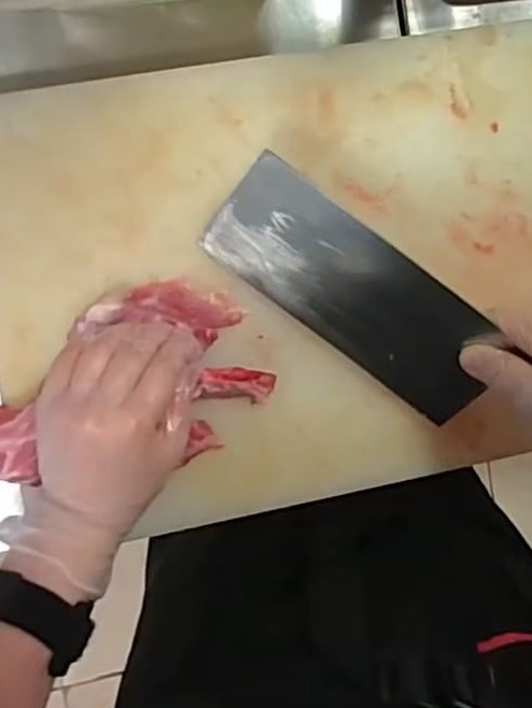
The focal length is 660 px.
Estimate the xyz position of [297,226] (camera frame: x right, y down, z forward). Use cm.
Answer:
(2.0, -7.9, 39.8)

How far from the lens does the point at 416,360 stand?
1.386ft

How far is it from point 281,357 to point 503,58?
0.252m

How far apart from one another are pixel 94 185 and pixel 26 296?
0.083 meters

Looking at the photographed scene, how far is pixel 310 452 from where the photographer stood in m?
0.459

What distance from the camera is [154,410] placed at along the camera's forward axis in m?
0.389

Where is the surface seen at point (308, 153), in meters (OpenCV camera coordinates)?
(0.028, -0.133, 0.419)

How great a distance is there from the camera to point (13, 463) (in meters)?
0.423

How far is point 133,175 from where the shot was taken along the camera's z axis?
1.362ft

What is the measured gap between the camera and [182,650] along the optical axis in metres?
0.461

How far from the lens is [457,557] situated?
1.513 ft

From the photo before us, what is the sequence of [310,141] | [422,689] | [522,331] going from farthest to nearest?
[310,141], [522,331], [422,689]

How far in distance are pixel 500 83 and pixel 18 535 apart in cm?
40.8

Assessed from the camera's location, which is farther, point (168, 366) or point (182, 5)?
point (182, 5)

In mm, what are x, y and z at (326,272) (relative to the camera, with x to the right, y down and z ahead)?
(39, -52, 412)

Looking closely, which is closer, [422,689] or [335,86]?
[422,689]

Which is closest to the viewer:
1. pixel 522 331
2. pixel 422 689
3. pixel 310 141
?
pixel 422 689

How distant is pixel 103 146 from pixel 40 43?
0.097 m

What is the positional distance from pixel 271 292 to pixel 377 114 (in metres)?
0.136

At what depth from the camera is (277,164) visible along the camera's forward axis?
1.231 feet

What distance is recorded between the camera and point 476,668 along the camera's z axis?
1.185 ft

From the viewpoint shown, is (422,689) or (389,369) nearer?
(422,689)

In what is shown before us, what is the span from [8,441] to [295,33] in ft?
1.081
